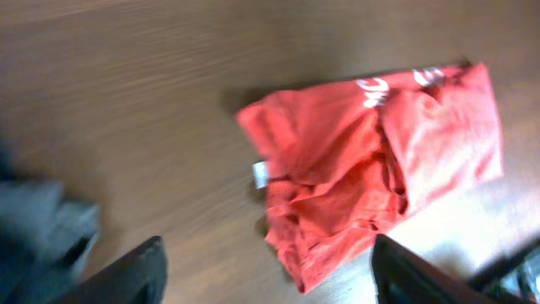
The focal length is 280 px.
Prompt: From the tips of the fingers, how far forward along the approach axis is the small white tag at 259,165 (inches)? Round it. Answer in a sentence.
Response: Measured along the approach axis, the fingertips are short of the small white tag at 259,165 by 10 inches.

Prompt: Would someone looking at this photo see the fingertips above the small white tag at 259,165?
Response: No.

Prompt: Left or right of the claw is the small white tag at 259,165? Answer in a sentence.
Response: To line up with the small white tag at 259,165, the gripper must shift left.

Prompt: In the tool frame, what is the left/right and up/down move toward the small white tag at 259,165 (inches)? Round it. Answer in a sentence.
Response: The sideways and vertical offset from the gripper's axis to the small white tag at 259,165 is 1 inch to the left and 4 inches down.

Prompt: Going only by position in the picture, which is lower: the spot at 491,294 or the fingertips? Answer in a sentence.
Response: The spot at 491,294 is lower in the picture.

